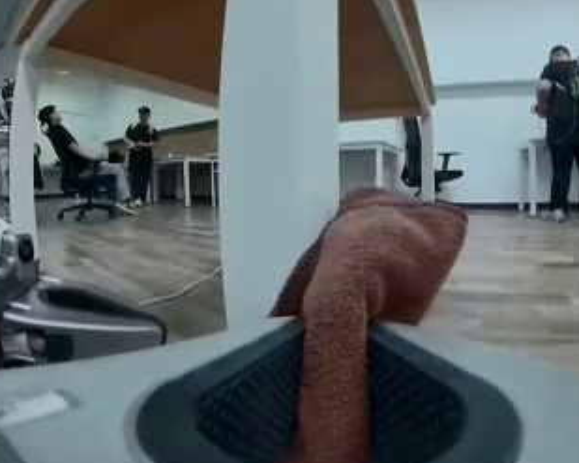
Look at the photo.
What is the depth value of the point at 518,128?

Roughly 2.30 meters.

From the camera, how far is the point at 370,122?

Roughly 3.19 meters.

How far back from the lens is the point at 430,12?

Roughly 2.40 meters.

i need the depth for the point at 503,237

Roughly 1.51 meters.

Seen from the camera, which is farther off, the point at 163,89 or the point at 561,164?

The point at 561,164.

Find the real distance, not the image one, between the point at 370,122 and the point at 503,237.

Roughly 2.22 meters.

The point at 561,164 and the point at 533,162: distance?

Roughly 0.29 meters.

